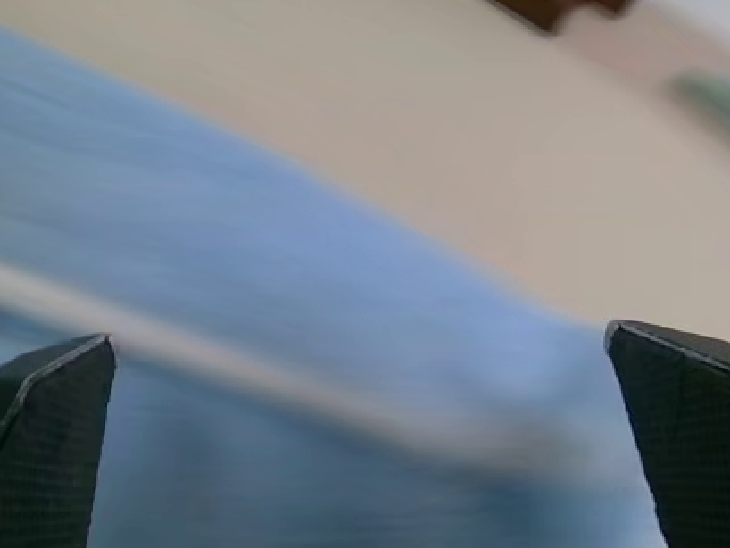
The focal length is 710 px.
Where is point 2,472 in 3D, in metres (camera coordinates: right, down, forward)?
(-0.034, 0.019, 0.062)

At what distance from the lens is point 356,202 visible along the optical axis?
229mm

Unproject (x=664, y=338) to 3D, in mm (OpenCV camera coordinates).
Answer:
(38, 8, 94)

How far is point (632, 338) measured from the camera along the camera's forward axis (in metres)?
0.101

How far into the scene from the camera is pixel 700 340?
9.2 cm

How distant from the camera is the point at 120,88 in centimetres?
22.6

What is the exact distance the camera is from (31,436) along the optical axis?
6.9 cm

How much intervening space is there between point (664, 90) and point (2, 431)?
443mm

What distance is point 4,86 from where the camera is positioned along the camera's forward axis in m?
0.203

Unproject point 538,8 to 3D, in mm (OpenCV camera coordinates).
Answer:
(99, -153, 429)

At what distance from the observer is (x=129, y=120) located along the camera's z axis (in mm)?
215

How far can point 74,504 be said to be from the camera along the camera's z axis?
0.080 metres

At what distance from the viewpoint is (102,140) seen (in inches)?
7.97

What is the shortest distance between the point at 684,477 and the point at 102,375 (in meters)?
0.076
